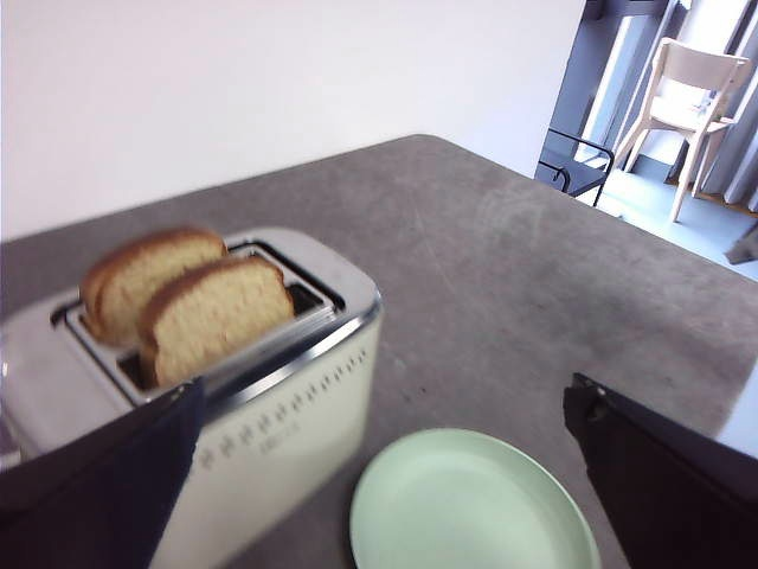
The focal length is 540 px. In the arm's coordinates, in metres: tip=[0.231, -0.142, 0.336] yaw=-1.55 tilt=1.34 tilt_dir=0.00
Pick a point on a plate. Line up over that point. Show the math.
Plate: pixel (445, 498)
Spot straight below the gripper: below the image
Gap right in the image ~ 0.086 m
Gap up in the image ~ 0.199 m
Image right, in the arm's axes = (cos(yaw), sin(yaw)) = (cos(-1.55), sin(-1.55)) = (0.021, -1.000)
Image up, in the arm's axes = (-sin(yaw), cos(yaw)) = (1.000, 0.021)
Move = gap right * image right + gap up * image up = 0.086 * (0.021, -1.000) + 0.199 * (1.000, 0.021) = (0.201, -0.082) m
Target = tip + move = (0.231, -0.142) + (0.201, -0.082) = (0.432, -0.224) m
Distance to move = sqrt(0.201**2 + (-0.082)**2) = 0.217 m
Lined up already (within 0.02 m)? 0.217 >= 0.02, so no
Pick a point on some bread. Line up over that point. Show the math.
Bread: pixel (120, 285)
Spot straight below the gripper: below the image
Gap right in the image ~ -0.163 m
Gap up in the image ~ 0.198 m
Image right, in the arm's axes = (cos(yaw), sin(yaw)) = (cos(-1.55), sin(-1.55)) = (0.021, -1.000)
Image up, in the arm's axes = (-sin(yaw), cos(yaw)) = (1.000, 0.021)
Move = gap right * image right + gap up * image up = -0.163 * (0.021, -1.000) + 0.198 * (1.000, 0.021) = (0.195, 0.167) m
Target = tip + move = (0.231, -0.142) + (0.195, 0.167) = (0.426, 0.025) m
Distance to move = sqrt(0.195**2 + 0.167**2) = 0.257 m
Lined up already (within 0.02 m)? 0.257 >= 0.02, so no
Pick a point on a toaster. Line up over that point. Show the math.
Toaster: pixel (288, 397)
Spot straight below the gripper: below the image
Gap right in the image ~ -0.049 m
Gap up in the image ~ 0.160 m
Image right, in the arm's axes = (cos(yaw), sin(yaw)) = (cos(-1.55), sin(-1.55)) = (0.021, -1.000)
Image up, in the arm's axes = (-sin(yaw), cos(yaw)) = (1.000, 0.021)
Move = gap right * image right + gap up * image up = -0.049 * (0.021, -1.000) + 0.160 * (1.000, 0.021) = (0.159, 0.052) m
Target = tip + move = (0.231, -0.142) + (0.159, 0.052) = (0.390, -0.090) m
Distance to move = sqrt(0.159**2 + 0.052**2) = 0.167 m
Lined up already (within 0.02 m)? 0.167 >= 0.02, so no
